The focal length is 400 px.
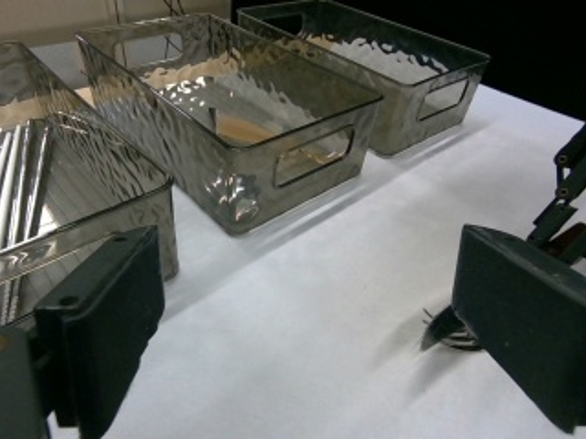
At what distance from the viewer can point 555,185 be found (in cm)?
39.5

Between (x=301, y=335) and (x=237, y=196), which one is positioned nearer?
(x=301, y=335)

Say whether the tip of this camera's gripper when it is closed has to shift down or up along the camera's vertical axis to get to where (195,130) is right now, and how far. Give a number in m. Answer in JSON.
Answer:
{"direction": "up", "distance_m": 0.068}

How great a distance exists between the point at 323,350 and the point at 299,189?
0.430 ft

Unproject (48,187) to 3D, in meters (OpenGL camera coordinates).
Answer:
(-0.197, 0.026, -0.311)

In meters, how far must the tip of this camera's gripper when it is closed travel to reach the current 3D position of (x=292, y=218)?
0.20

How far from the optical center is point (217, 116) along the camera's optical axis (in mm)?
425

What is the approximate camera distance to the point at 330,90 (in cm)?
36.4

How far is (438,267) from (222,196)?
0.542ft

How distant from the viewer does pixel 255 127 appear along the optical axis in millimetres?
412

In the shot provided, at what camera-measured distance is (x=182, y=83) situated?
1.572 ft

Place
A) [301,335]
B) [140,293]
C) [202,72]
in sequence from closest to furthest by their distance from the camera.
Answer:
[140,293]
[301,335]
[202,72]

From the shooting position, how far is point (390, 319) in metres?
0.26

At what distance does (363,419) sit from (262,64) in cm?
35.2

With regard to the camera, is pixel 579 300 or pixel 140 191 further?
pixel 140 191

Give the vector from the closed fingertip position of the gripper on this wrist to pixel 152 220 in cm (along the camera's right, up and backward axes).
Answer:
(-8.3, 0.7, -10.3)

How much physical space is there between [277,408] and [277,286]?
81 mm

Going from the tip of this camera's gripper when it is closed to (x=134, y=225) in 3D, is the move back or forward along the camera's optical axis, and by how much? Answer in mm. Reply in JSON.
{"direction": "forward", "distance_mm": 96}

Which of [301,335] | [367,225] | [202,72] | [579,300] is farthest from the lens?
[202,72]

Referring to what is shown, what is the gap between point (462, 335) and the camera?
25.0 cm

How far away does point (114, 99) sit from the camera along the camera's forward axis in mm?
365

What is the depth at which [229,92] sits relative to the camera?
0.47 m

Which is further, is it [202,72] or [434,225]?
[202,72]

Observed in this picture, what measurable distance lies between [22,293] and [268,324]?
15.2cm

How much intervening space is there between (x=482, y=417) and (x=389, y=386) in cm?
5.0

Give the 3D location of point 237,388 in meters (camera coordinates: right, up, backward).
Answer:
(-0.030, -0.091, -0.211)

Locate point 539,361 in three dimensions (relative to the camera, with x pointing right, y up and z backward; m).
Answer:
(0.043, -0.025, -0.071)
